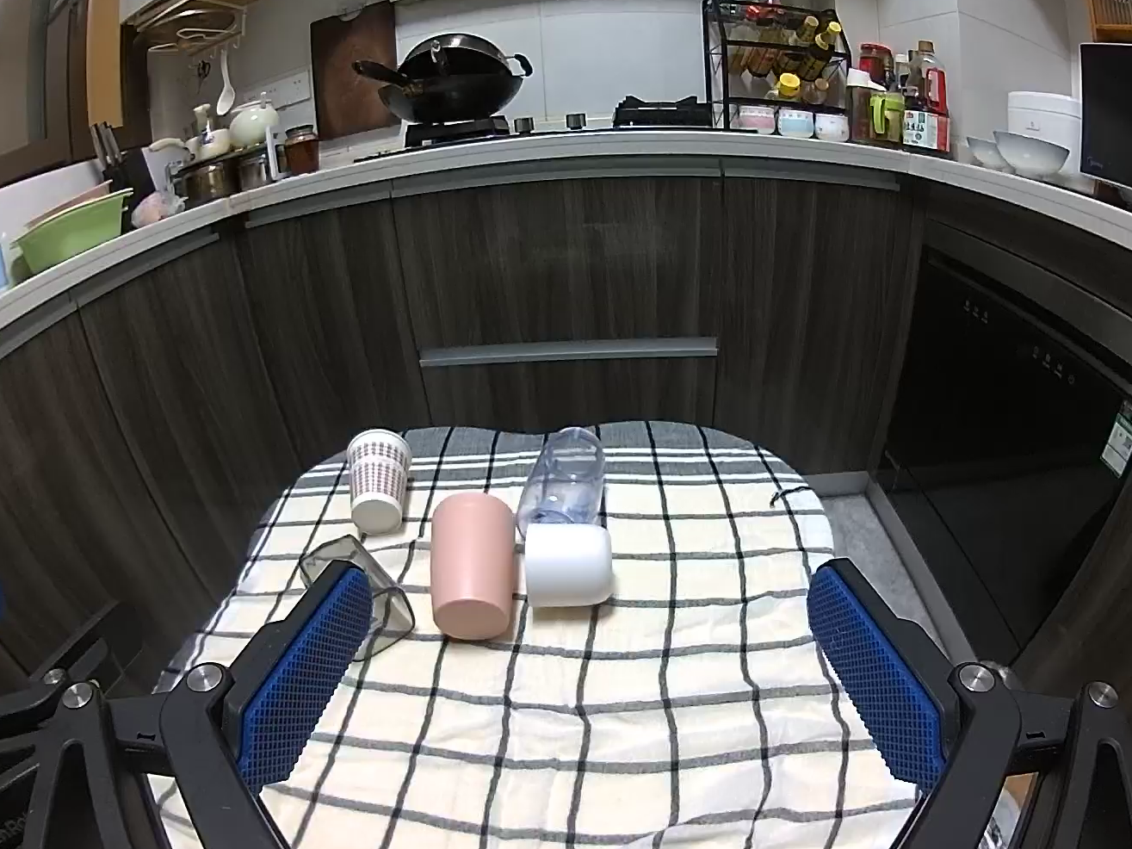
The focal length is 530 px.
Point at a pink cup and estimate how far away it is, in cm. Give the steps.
Location: (473, 569)
Endpoints: (429, 566), (516, 566)
Apparent size = 516 - 429 = 87 px
Physical size ≈ 6.7 cm
Depth = focal length × physical size / apparent size = 530 × 6.7 / 87 = 40.8 cm
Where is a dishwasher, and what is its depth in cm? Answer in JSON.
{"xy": [1028, 391], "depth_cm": 55.7}
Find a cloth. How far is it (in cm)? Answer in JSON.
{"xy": [659, 760], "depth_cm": 28.7}
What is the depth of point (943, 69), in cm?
71.6
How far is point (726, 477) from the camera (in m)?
0.546
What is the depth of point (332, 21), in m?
1.079
